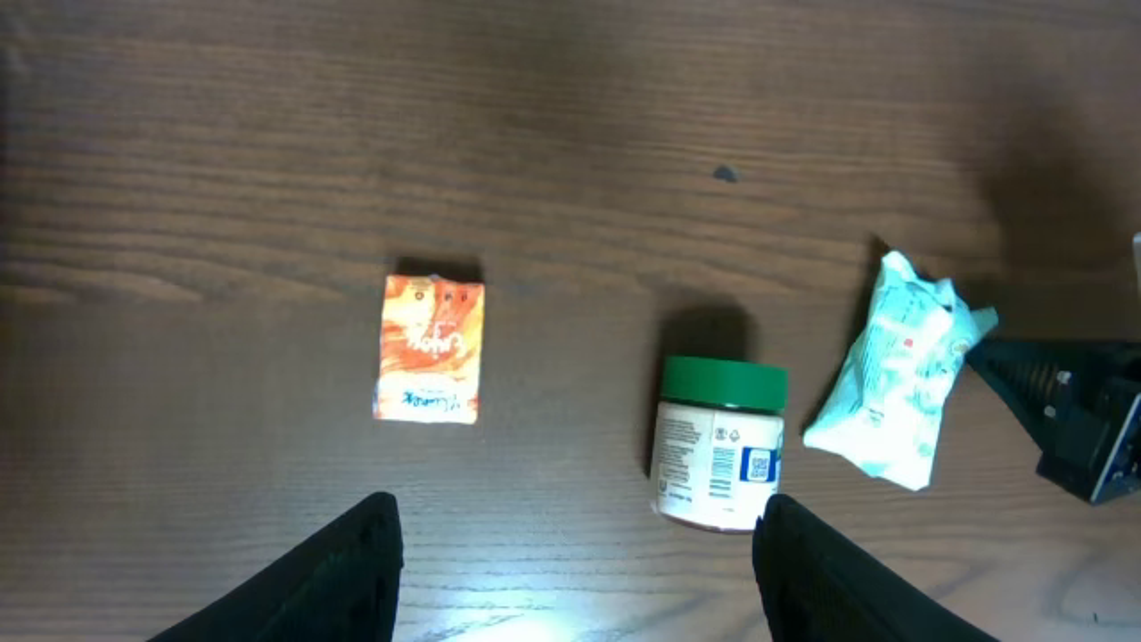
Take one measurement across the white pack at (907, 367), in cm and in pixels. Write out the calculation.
Physical size ~ 13.2 cm
Endpoints: (862, 470), (946, 279)
Size in pixels = sqrt((946 - 862)**2 + (470 - 279)**2) = 209 px
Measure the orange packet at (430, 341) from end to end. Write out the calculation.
Physical size ~ 7.4 cm
Endpoints: (424, 421), (436, 278)
Size in pixels = sqrt((436 - 424)**2 + (421 - 278)**2) = 144 px
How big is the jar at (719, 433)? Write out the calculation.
Physical size ~ 8.2 cm
Endpoints: (709, 528), (727, 361)
Size in pixels = sqrt((727 - 709)**2 + (528 - 361)**2) = 168 px
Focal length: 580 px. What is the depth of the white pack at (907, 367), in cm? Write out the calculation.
Distance = focal length * physical size / size in pixels = 580 * 13.2 / 209 = 36.6 cm
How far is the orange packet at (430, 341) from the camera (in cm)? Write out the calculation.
Distance = focal length * physical size / size in pixels = 580 * 7.4 / 144 = 29.8 cm
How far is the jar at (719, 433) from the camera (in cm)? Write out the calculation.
Distance = focal length * physical size / size in pixels = 580 * 8.2 / 168 = 28.3 cm
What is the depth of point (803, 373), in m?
0.362
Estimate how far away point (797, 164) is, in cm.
37.0
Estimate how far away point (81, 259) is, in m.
0.299
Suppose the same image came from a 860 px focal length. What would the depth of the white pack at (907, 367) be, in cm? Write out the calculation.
Distance = focal length * physical size / size in pixels = 860 * 13.2 / 209 = 54.3 cm
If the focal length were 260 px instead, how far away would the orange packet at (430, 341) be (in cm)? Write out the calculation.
Distance = focal length * physical size / size in pixels = 260 * 7.4 / 144 = 13.4 cm
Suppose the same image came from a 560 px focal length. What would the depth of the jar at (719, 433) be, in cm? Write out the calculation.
Distance = focal length * physical size / size in pixels = 560 * 8.2 / 168 = 27.3 cm
